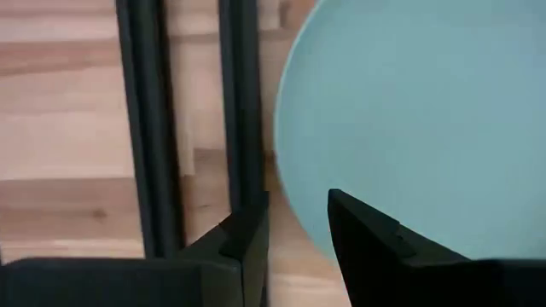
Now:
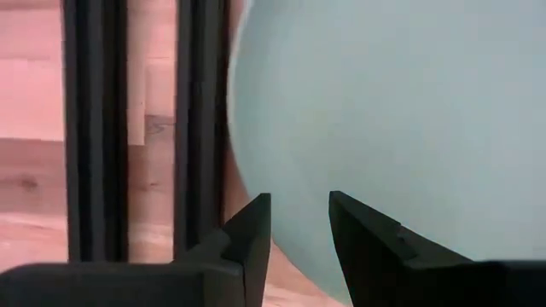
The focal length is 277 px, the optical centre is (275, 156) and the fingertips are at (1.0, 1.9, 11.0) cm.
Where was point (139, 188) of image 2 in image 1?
[193, 209]
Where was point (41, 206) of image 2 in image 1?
[113, 232]
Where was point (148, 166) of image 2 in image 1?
[200, 191]
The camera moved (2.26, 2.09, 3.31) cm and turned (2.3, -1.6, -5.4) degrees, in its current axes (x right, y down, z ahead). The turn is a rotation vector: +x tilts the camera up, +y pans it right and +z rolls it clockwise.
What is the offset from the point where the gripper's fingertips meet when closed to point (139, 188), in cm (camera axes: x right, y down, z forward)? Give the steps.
Same point in image 1: (193, 209)
Lens distortion: small
Without the rotation = (193, 209) rotated by (-2.3, 1.6, 5.4) degrees = (196, 213)
Parallax in x = 196 - 139 = 57 px
Pixels from centre = 196 - 275 = -79 px
Depth = (focal length * move right - pixels from centre * move ahead) / parallax = (277 * 2.26 - (-79) * 3.31) / 57 = (626.02 - (-261.49)) / 57 = 887.51 / 57 = 15.6 cm
Right of the camera = (x - centre x) * depth / focal length = (139 - 275) * 15.6 / 277 = -7.7 cm
Down from the camera = (y - centre y) * depth / focal length = (188 - 156) * 15.6 / 277 = 1.8 cm
Offset = (right, down, depth) - fingertips = (-7.7, 1.8, 15.6) - (1.0, 1.9, 11.0) = (-8.7, -0.1, 4.6) cm
Between the fingers? no
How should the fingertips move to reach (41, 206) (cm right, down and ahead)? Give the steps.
Same point in image 1: (113, 232)
Lens distortion: small
Without the rotation = (113, 232) rotated by (-2.3, 1.6, 5.4) degrees = (115, 228)
Parallax in x = 115 - 41 = 74 px
Pixels from centre = 115 - 275 = -160 px
Depth = (focal length * move right - pixels from centre * move ahead) / parallax = (277 * 2.26 - (-160) * 3.31) / 74 = (626.02 - (-529.6)) / 74 = 1155.62 / 74 = 15.6 cm
Right of the camera ~ -13.3 cm
Down from the camera ~ 2.9 cm
Offset = (right, down, depth) - fingertips = (-13.3, 2.9, 15.6) - (1.0, 1.9, 11.0) = (-14.3, 1.0, 4.6) cm
Between the fingers? no
